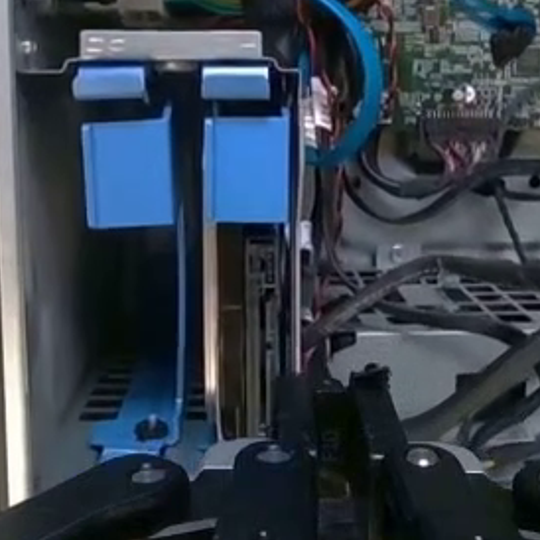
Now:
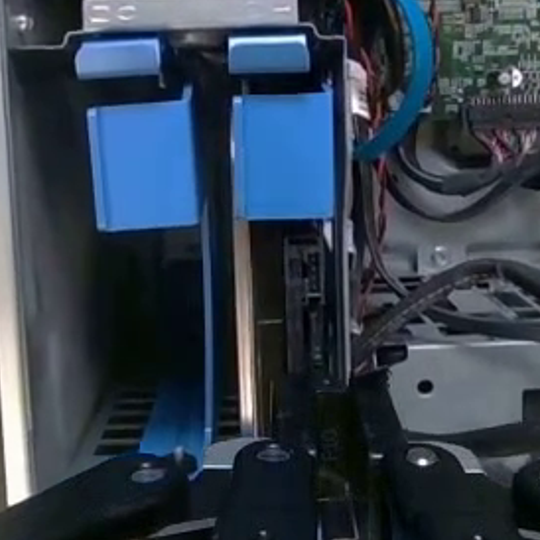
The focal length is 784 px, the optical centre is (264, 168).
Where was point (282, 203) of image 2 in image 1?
[244, 209]
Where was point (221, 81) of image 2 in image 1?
[197, 100]
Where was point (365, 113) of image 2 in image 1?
[327, 125]
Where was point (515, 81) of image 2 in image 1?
[468, 97]
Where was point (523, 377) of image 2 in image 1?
[457, 363]
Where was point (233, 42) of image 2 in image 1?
[206, 71]
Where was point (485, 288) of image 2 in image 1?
[434, 284]
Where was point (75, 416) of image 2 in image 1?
[63, 386]
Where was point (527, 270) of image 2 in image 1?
[471, 269]
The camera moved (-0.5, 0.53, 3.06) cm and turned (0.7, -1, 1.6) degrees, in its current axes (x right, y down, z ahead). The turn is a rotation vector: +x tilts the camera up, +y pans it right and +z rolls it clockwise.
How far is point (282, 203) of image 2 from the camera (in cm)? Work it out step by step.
Match in image 1: (244, 209)
Lens distortion: small
Without the rotation = (244, 209) rotated by (-0.7, 1, -1.6) degrees = (259, 219)
Parallax in x = 259 - 282 = -23 px
Pixels from centre = 259 - 264 = -5 px
Depth = (focal length * move right - pixels from centre * move ahead) / parallax = (784 * (-0.5) - (-5) * 3.06) / (-23) = (-392 - (-15.3)) / (-23) = -376.7 / (-23) = 16.4 cm
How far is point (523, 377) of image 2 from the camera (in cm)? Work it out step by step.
Match in image 1: (457, 363)
Lens distortion: small
Without the rotation = (457, 363) rotated by (-0.7, 1, -1.6) degrees = (478, 368)
Parallax in x = 478 - 523 = -45 px
Pixels from centre = 478 - 264 = 214 px
Depth = (focal length * move right - pixels from centre * move ahead) / parallax = (784 * (-0.5) - 214 * 3.06) / (-45) = (-392 - 654.84) / (-45) = -1046.84 / (-45) = 23.3 cm
